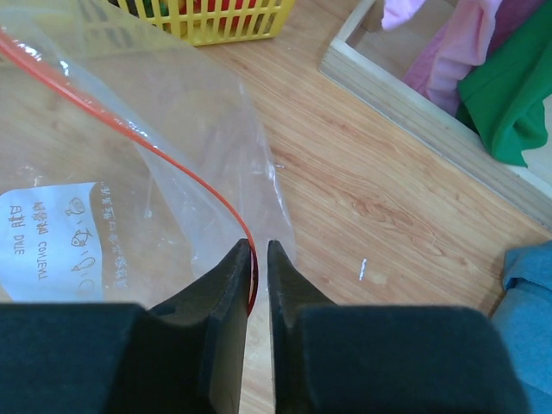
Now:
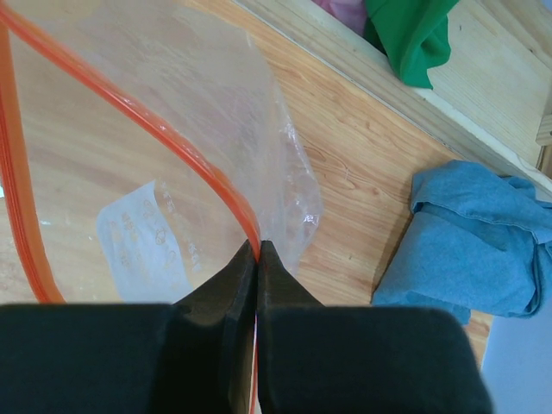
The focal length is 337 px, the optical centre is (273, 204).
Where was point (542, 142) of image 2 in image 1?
out of view
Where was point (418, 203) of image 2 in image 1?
[512, 279]
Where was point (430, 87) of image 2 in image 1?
[525, 165]
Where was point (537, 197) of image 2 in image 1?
out of view
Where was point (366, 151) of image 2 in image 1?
[455, 221]
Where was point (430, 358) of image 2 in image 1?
on the gripper
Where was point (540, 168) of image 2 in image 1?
out of view
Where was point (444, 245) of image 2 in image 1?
[544, 327]
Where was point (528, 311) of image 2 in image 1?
out of view
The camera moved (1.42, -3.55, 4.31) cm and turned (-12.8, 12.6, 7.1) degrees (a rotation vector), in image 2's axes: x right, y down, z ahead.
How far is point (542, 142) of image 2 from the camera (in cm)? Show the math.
Match in image 1: out of view, so can't triangulate
Depth by eye ≈ 52.4 cm
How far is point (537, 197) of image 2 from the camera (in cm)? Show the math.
Match in image 1: out of view, so can't triangulate
Depth by eye ≈ 47.2 cm
